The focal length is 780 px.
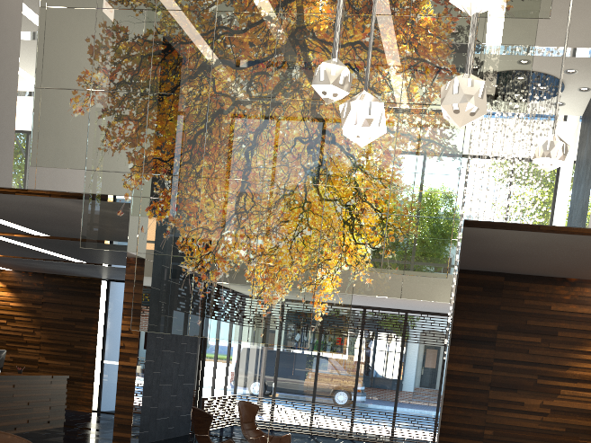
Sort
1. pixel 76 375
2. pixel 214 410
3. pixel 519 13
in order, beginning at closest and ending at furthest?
pixel 519 13 < pixel 214 410 < pixel 76 375

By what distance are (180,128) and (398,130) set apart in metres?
1.56

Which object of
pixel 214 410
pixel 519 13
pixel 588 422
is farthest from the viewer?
pixel 588 422

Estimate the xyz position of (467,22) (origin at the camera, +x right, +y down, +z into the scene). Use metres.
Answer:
(1.14, -1.26, 5.68)

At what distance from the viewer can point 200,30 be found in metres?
6.07

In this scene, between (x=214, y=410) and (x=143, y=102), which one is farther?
(x=214, y=410)

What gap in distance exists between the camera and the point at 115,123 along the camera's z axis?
20.0ft

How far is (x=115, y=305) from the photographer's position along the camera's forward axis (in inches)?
654

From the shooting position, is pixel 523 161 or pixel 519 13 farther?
pixel 523 161

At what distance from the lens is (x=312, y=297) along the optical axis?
5548 mm

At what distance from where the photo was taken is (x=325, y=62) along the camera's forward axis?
758 mm

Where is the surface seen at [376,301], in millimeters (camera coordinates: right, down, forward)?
(657, 634, 6373)

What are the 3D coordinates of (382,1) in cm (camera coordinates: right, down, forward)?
(59, -141, 583)

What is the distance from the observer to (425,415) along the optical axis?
6112mm

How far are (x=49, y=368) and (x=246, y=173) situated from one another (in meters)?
12.1

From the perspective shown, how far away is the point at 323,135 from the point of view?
5746 mm

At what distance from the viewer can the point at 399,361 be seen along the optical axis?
624 cm

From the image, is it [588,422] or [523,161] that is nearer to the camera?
[523,161]

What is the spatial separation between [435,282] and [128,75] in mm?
2758

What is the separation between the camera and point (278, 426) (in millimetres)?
6340

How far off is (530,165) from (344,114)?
598cm

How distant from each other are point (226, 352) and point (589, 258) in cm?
356

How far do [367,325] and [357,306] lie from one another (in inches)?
6.9
